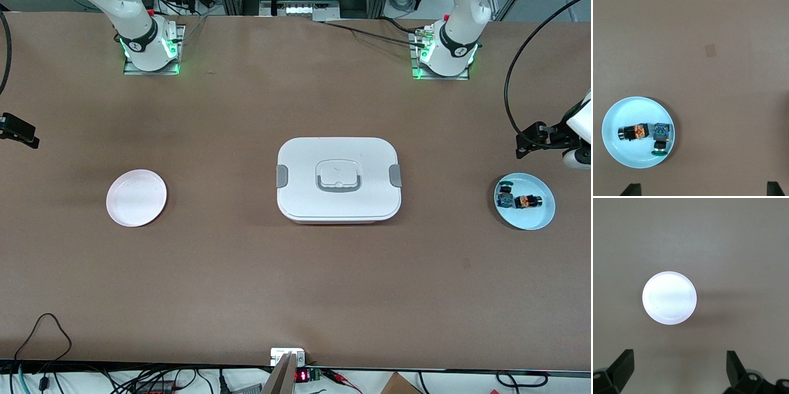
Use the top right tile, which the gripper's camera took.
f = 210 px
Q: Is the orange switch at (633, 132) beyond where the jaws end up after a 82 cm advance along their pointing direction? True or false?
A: false
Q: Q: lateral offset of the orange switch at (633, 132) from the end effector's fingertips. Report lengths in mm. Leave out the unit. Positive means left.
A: 200
